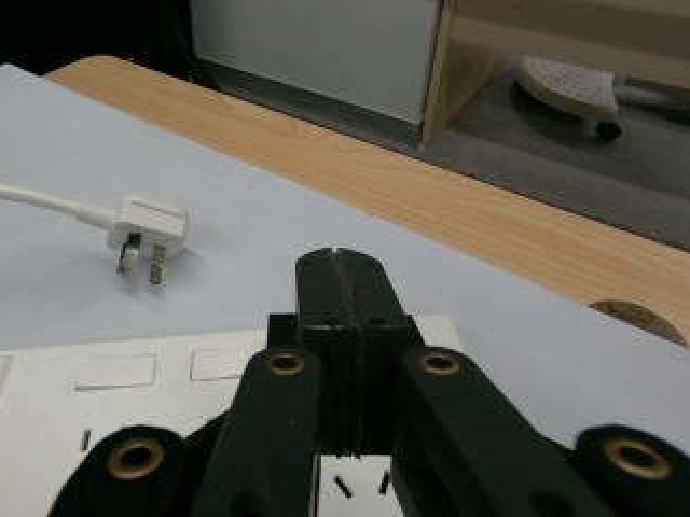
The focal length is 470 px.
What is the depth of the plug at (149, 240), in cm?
22.2
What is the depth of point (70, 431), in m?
0.166
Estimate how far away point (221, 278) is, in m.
0.250
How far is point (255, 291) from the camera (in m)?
0.242
